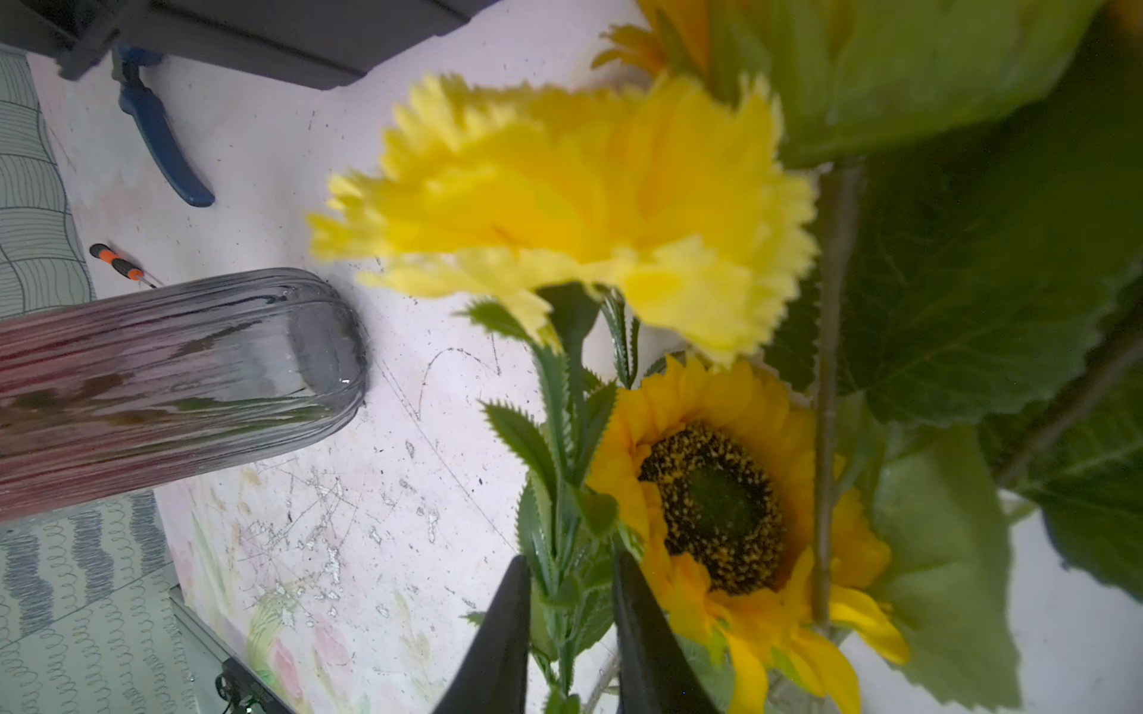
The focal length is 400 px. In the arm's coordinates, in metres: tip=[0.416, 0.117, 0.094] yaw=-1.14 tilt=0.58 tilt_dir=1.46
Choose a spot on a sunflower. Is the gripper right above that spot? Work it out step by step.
Sunflower: pixel (704, 457)
Where the gripper would land: (662, 451)
Offset right in the image ≈ 0.021 m
Offset up in the image ≈ 0.015 m
Image right, in the arm's axes = (cos(yaw), sin(yaw)) = (cos(-1.14), sin(-1.14)) = (0.418, -0.909)
Image up, in the arm's axes = (-sin(yaw), cos(yaw)) = (0.909, 0.418)
Move = offset right × image right + offset up × image up = 0.021 × (0.418, -0.909) + 0.015 × (0.909, 0.418) = (0.022, -0.013) m
Goal = tip + move = (0.416, 0.117) + (0.022, -0.013) = (0.438, 0.104) m
Distance to move = √(0.022² + (-0.013)²) = 0.026 m
Lined up (within 0.02 m)? 0.026 ≥ 0.02, so no
